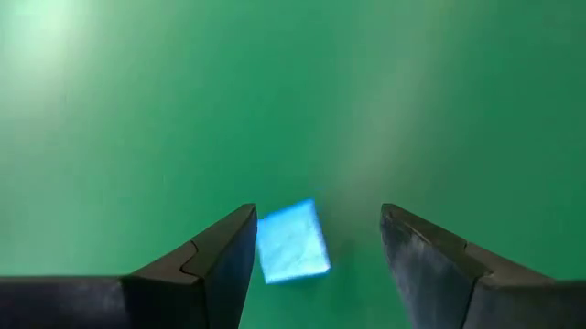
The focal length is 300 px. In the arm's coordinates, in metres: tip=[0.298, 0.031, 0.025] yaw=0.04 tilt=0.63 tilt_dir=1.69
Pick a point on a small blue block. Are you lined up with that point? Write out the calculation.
Small blue block: at (293, 241)
Going straight down, the gripper lands at: (321, 224)
Error right in the picture ~ -0.012 m
Error up in the picture ~ -0.008 m
Picture right, in the arm's axes = (cos(yaw), sin(yaw)) = (cos(0.04), sin(0.04)) = (0.999, 0.040)
Picture up, in the arm's axes = (-sin(yaw), cos(yaw)) = (-0.040, 0.999)
Move = error right * picture right + error up * picture up = -0.012 * (0.999, 0.040) + (-0.008) * (-0.040, 0.999) = (-0.012, -0.008) m
Target = tip + move = (0.298, 0.031) + (-0.012, -0.008) = (0.286, 0.023) m
Length of the move = sqrt((-0.012)**2 + (-0.008)**2) = 0.014 m
Lined up (within 0.02 m)? 0.014 < 0.02, so yes
